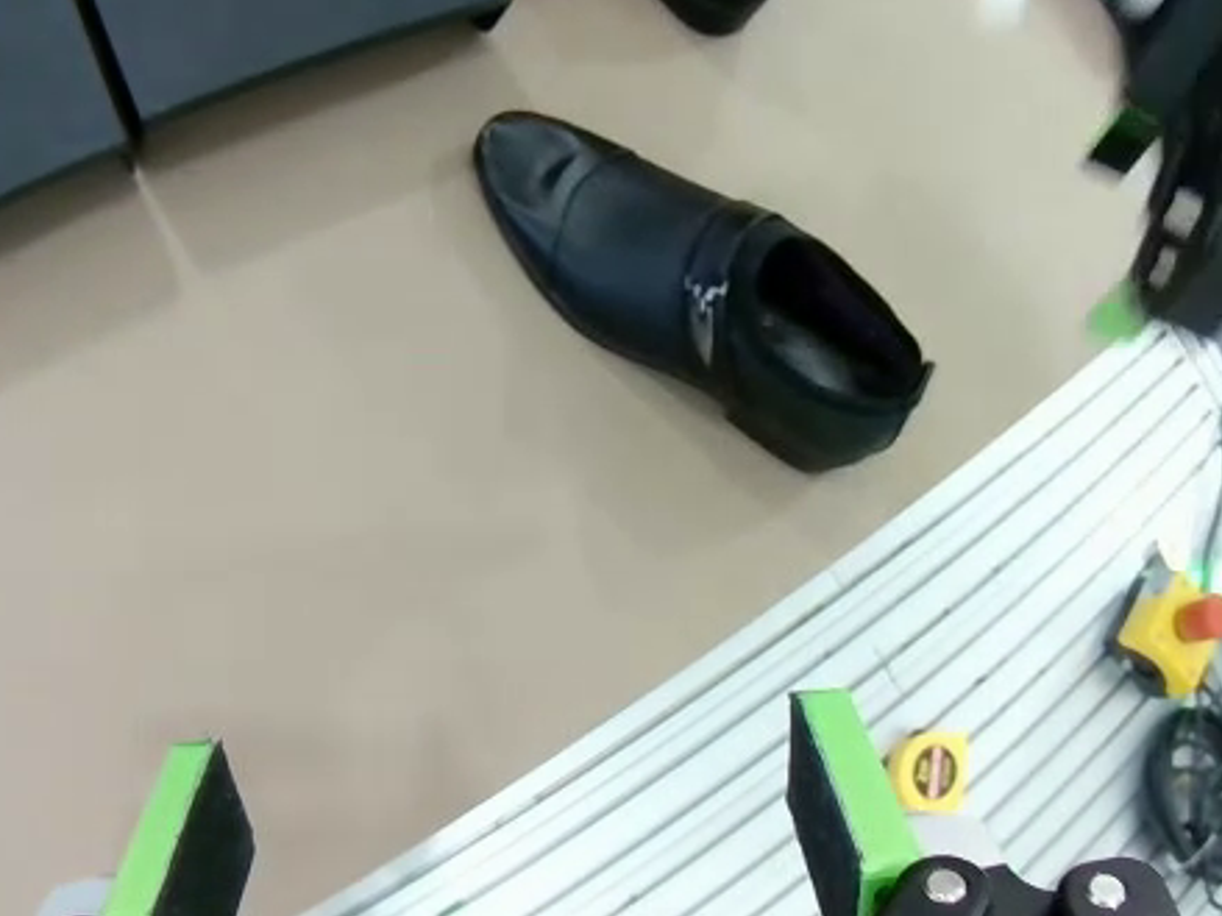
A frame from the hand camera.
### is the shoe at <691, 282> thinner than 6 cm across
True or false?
False.

